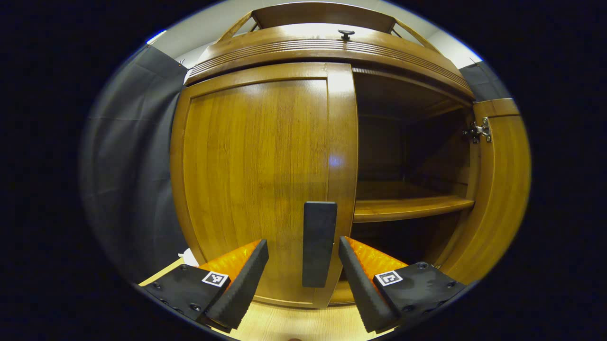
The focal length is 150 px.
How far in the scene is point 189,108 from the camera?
15.2 centimetres

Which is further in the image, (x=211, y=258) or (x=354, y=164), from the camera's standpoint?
(x=211, y=258)

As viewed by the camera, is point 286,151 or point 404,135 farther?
point 404,135

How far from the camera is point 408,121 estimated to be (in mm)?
357

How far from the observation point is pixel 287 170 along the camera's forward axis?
15.4cm

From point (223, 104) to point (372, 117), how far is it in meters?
0.412

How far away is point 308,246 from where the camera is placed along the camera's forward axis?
14.4 centimetres

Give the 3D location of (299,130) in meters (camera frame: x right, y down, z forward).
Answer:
(-0.004, -0.048, 0.149)

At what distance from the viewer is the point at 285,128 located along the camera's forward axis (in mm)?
150

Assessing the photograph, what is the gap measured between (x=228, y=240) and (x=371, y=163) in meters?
0.434

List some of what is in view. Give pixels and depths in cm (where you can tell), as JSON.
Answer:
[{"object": "shoe cabinet", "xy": [327, 52]}, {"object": "inner shelf", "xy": [408, 206], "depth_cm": 19.3}]

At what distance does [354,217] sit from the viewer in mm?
175

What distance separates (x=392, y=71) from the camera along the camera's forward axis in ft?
0.419

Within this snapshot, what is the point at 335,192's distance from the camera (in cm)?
15.1

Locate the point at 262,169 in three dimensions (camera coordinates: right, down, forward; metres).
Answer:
(-0.044, -0.004, 0.156)

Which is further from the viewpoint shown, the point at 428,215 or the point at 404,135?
the point at 404,135

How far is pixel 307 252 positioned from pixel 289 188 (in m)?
0.083

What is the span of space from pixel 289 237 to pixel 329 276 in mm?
91
